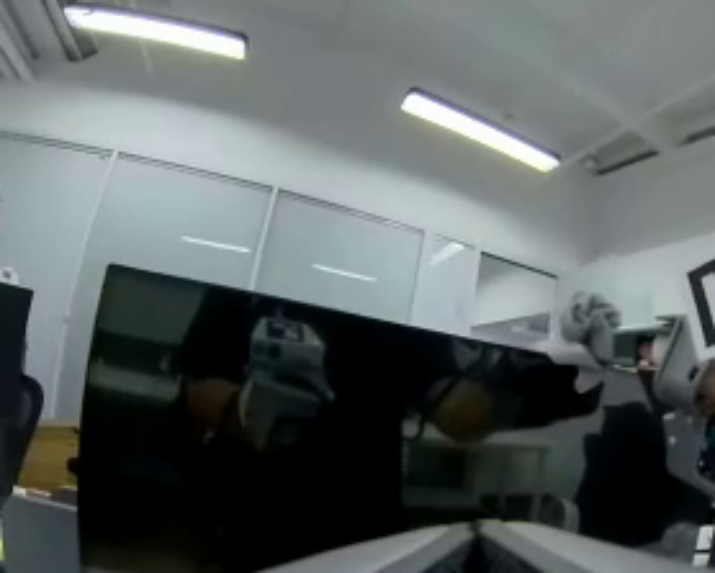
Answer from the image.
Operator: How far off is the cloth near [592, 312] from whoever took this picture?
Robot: 304 millimetres
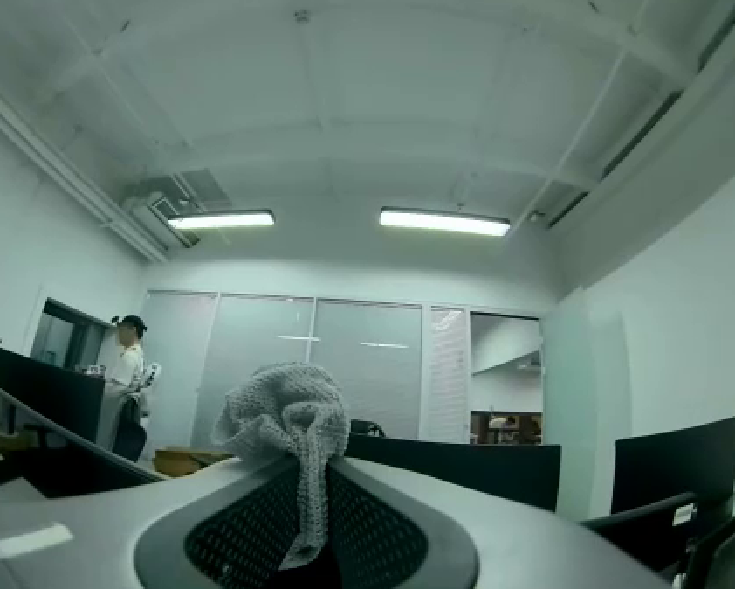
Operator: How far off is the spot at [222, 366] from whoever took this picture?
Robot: 2432 millimetres
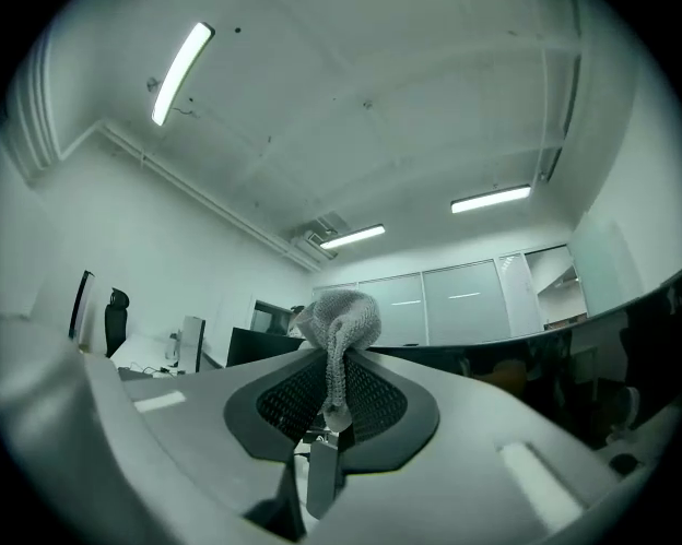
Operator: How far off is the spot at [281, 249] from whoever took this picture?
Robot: 3055 millimetres
